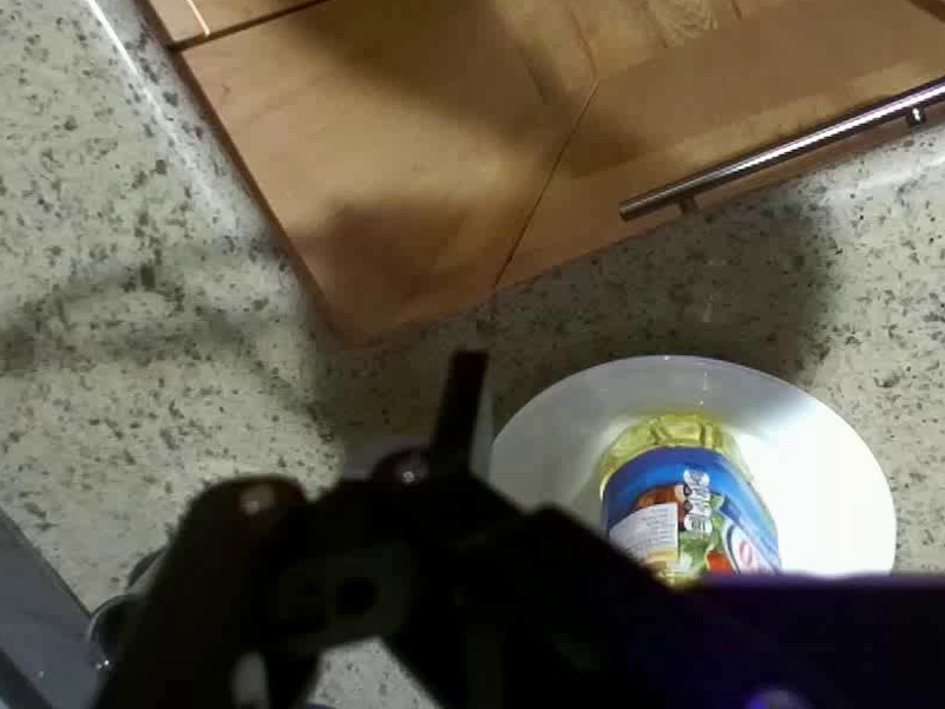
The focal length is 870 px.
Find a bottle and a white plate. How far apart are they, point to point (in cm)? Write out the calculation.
Bottle: pixel (686, 518), depth ~ 38.1 cm
White plate: pixel (812, 463), depth ~ 44.3 cm
Gap across the image ~ 7.5 cm
Depth gap = 44.3 - 38.1 = 6.2 cm
Straight-line distance = sqrt(gap across the image**2 + depth gap**2) = sqrt(7.5**2 + 6.2**2) = 9.7 cm
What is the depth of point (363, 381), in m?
0.476
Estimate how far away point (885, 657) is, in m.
0.085
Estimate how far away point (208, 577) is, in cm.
9.4
